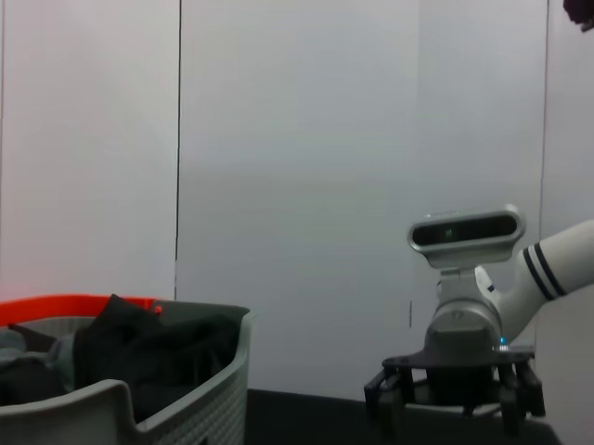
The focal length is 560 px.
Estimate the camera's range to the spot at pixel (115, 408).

31.4 cm

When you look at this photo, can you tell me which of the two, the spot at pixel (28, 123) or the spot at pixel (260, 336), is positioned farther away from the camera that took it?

The spot at pixel (260, 336)

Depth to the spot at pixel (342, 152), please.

88.9 cm

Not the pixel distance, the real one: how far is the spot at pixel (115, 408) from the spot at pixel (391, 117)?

67.3 cm

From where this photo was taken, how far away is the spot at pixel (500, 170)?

136.4 cm

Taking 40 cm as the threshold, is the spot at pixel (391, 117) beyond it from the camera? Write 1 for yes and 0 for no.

1

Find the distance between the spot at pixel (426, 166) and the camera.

140.8 cm

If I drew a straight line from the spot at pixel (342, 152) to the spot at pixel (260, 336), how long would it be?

32.2 cm

